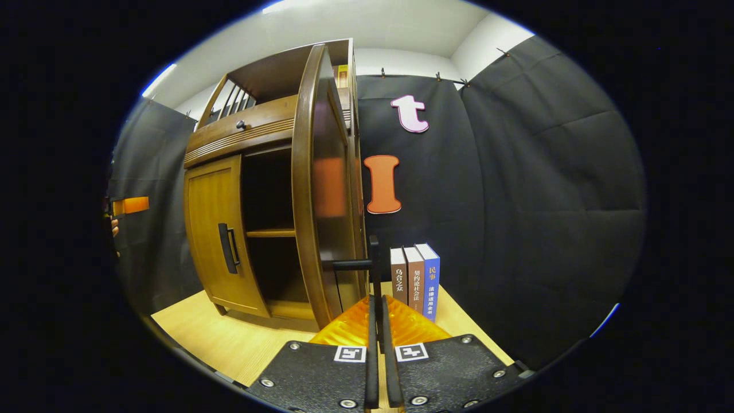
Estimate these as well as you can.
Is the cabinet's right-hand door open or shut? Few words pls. It's open.
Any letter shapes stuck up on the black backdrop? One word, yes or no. Yes
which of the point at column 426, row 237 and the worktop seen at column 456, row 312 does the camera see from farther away The point at column 426, row 237 lies farther out.
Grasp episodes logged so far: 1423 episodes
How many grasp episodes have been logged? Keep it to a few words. 1423 episodes
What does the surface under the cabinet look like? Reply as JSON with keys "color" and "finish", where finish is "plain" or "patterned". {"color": "light yellow-brown", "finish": "plain"}
